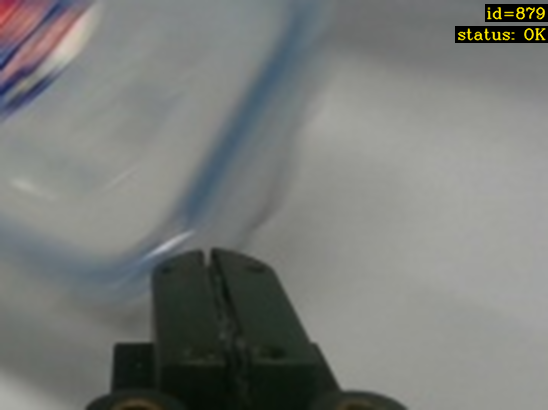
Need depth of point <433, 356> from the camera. 15.9cm
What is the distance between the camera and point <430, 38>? 21.1cm
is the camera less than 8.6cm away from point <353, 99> No
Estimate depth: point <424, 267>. 17.1cm
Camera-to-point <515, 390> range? 15.4cm
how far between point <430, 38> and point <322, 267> 8.2cm
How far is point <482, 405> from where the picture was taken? 15.2cm
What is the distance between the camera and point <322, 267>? 17.2cm
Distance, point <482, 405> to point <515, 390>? 0.8cm
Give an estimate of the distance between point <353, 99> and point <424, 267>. 5.6cm
